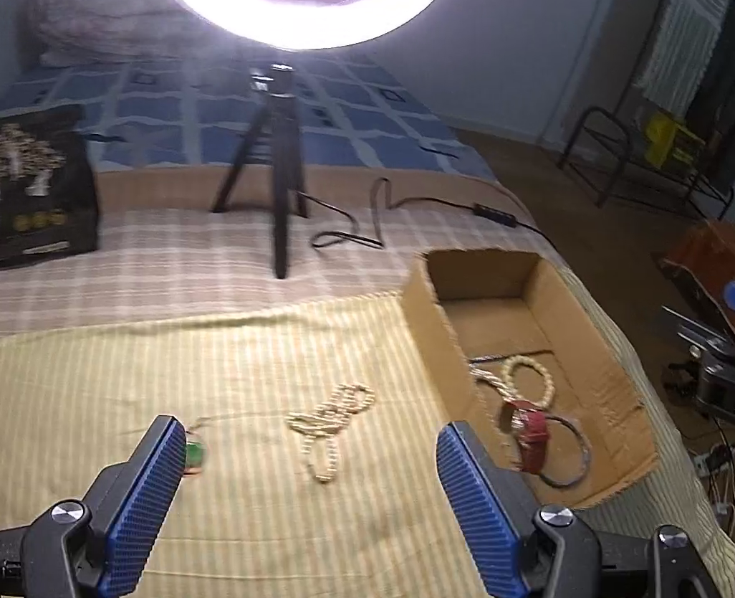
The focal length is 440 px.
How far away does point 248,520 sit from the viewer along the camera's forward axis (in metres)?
0.254

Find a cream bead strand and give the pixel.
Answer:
(329, 426)

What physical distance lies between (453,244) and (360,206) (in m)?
0.126

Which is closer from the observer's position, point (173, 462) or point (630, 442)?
point (173, 462)

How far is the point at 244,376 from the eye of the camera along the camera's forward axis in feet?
1.087

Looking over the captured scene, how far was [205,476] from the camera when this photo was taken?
26.7 cm

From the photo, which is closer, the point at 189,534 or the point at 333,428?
the point at 189,534

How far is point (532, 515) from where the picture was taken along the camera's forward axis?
0.079 metres

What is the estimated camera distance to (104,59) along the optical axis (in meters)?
0.808

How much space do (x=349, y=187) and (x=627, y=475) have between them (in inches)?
18.81

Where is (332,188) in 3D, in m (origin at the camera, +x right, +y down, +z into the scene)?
(-0.044, -0.145, 0.568)

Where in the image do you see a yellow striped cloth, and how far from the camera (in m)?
(18, 433), 0.233 m

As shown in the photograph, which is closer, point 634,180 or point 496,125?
point 496,125

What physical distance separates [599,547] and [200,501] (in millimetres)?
256

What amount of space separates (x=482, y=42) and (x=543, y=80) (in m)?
0.402

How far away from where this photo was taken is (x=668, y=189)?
233.6 cm

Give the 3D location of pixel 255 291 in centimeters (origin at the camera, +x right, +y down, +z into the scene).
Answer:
(-10.4, -0.7, 40.2)

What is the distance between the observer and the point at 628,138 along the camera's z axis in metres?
1.517

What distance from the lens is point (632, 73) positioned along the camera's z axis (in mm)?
1451
